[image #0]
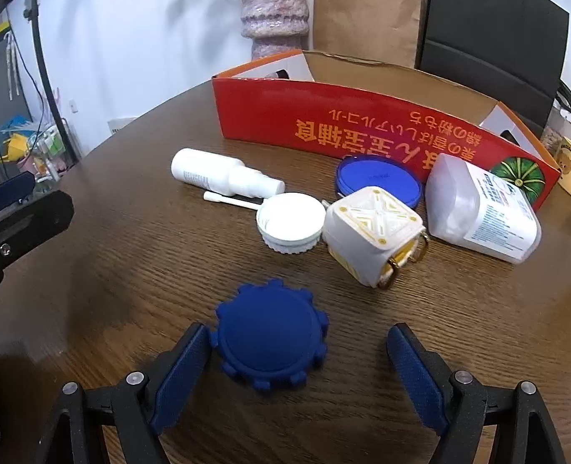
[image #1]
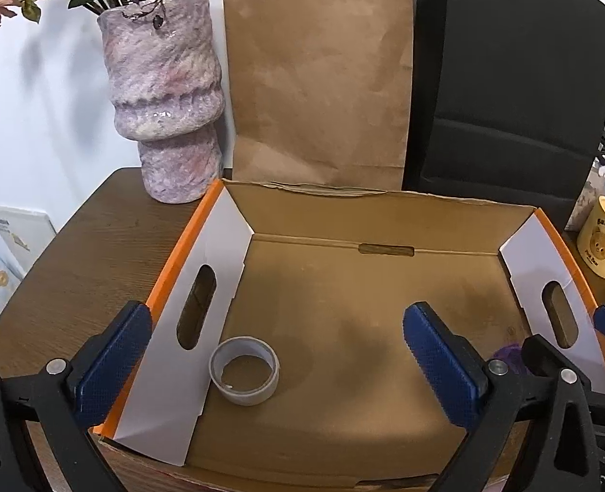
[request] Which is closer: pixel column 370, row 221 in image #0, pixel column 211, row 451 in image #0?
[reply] pixel column 211, row 451 in image #0
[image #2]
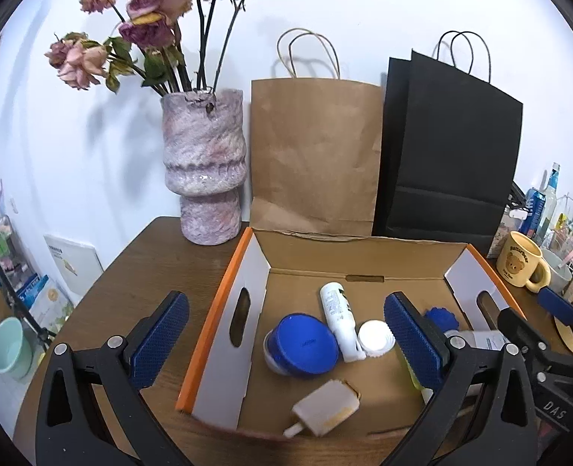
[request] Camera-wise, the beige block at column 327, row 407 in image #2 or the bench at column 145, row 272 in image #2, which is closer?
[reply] beige block
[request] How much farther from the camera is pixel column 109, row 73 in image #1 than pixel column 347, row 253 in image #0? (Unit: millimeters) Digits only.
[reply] 85
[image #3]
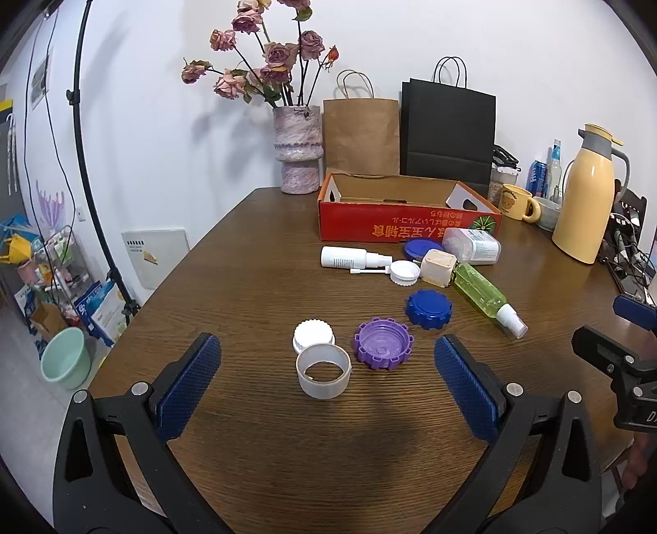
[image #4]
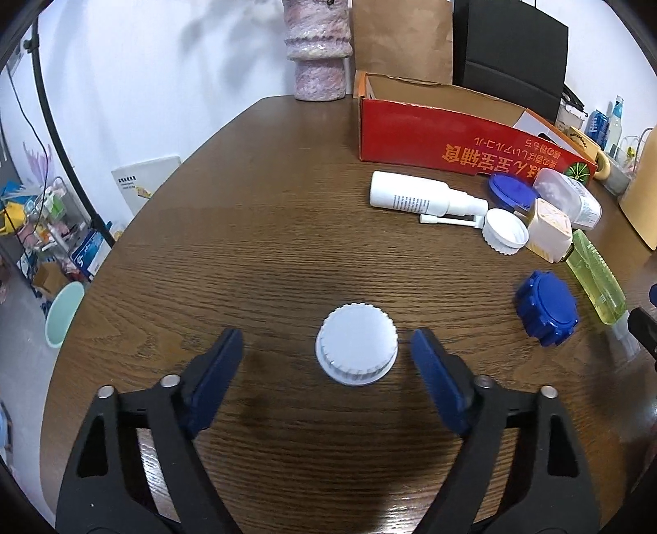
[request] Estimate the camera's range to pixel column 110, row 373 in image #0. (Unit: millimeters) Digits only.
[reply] 100
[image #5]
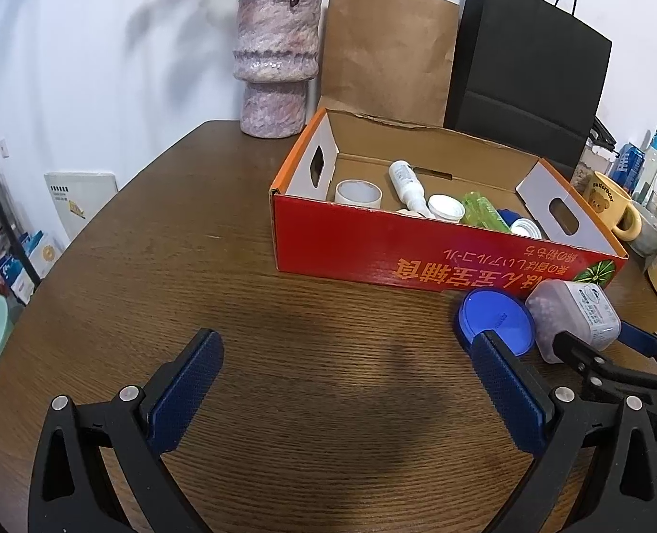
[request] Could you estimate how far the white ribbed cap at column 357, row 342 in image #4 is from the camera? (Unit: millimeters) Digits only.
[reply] 109
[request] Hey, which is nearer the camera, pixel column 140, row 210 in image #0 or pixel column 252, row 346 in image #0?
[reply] pixel column 252, row 346 in image #0
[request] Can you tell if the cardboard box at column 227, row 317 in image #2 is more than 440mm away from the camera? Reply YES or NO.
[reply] NO
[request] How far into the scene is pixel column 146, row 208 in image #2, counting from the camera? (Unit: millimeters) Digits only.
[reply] 462
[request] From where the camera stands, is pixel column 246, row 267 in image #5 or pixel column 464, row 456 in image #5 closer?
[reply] pixel column 464, row 456 in image #5
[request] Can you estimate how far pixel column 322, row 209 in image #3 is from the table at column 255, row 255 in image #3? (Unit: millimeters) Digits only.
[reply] 128
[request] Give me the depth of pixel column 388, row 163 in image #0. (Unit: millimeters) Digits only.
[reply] 189
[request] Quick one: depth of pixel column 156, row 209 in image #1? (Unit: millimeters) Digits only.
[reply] 330
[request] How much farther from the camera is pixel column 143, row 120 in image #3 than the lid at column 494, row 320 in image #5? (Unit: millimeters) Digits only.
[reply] 458
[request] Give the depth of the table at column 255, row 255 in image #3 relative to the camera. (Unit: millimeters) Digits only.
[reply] 390
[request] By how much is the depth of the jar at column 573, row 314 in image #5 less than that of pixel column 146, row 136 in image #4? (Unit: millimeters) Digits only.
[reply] 453
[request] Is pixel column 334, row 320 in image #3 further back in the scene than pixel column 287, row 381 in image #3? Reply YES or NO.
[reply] YES
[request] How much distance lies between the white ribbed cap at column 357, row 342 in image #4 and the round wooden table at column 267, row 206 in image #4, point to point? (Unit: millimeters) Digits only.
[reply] 142
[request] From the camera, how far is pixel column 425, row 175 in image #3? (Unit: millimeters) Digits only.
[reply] 595
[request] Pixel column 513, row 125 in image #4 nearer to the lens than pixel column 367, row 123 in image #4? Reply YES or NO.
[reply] NO
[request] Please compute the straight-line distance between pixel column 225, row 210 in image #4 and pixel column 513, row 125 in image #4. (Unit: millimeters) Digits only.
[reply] 515
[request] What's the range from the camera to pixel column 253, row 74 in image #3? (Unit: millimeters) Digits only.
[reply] 489
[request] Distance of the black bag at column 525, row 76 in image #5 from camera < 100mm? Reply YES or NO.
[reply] NO
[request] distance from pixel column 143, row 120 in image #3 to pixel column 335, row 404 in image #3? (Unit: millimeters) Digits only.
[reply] 1041
